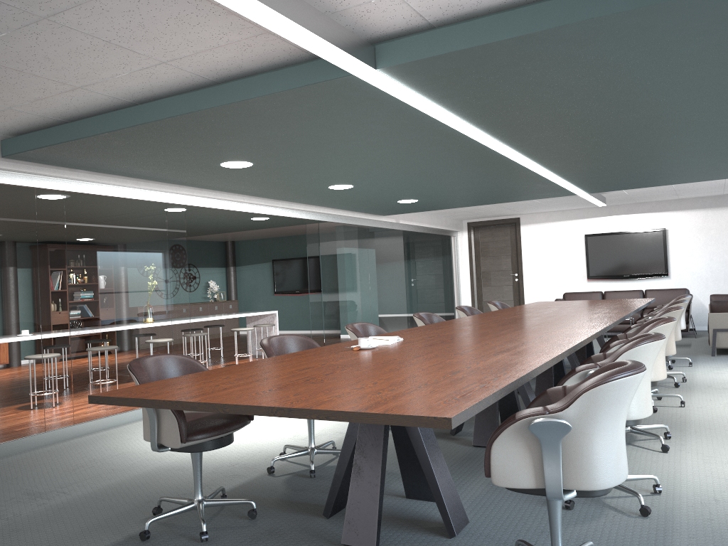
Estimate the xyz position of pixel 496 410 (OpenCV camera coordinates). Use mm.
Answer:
(824, 855, 3918)

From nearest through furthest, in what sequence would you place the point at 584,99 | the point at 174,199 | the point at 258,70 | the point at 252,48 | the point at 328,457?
the point at 252,48 < the point at 258,70 < the point at 584,99 < the point at 328,457 < the point at 174,199

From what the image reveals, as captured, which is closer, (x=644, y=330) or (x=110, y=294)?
(x=644, y=330)

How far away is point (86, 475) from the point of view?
12.3ft

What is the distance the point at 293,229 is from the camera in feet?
41.9

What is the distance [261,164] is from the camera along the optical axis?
4.98 meters

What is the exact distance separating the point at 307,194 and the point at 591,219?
6469 mm

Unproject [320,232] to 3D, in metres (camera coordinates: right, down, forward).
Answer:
(-0.54, -0.52, 7.99)

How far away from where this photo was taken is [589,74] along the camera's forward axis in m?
3.12

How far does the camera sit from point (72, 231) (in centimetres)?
487

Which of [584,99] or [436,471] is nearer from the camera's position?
[436,471]

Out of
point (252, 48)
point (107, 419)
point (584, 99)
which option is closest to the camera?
point (252, 48)

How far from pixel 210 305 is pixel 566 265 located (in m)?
7.57

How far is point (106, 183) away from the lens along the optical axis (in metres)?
5.08

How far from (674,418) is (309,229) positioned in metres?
4.67

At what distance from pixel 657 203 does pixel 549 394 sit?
31.5ft

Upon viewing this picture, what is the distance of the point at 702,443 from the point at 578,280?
784 centimetres

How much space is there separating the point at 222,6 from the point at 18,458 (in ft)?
11.1

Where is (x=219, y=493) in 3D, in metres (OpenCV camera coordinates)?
(-0.75, 1.15, 3.28)

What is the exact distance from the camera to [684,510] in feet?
8.96

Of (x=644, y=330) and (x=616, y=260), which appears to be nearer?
(x=644, y=330)

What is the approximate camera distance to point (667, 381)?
19.3 feet

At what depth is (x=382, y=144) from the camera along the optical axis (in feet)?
14.7
